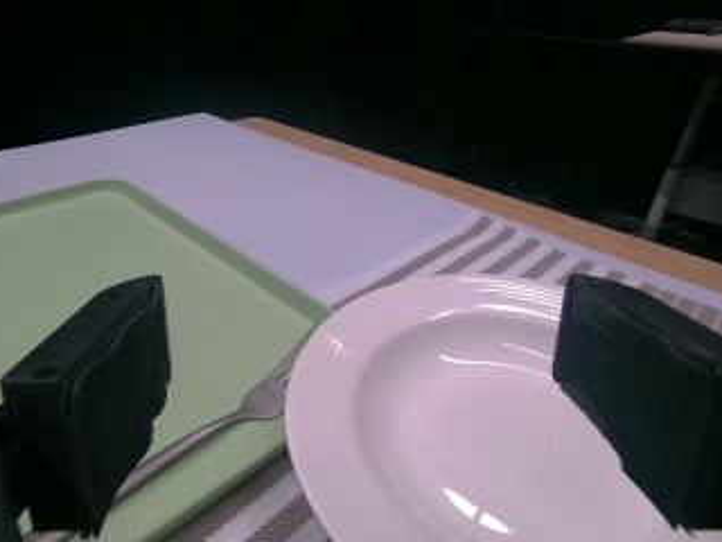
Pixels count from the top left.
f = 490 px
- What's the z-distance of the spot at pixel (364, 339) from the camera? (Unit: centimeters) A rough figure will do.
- Close to 26 cm.
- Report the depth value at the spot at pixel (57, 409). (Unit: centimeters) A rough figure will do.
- 6 cm, roughly.
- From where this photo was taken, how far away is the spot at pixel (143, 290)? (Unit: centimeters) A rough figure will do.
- About 9 cm.
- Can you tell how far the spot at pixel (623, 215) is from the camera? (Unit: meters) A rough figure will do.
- I'd say 1.78 m.
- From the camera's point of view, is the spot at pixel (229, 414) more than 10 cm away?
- yep
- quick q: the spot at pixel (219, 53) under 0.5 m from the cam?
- nope
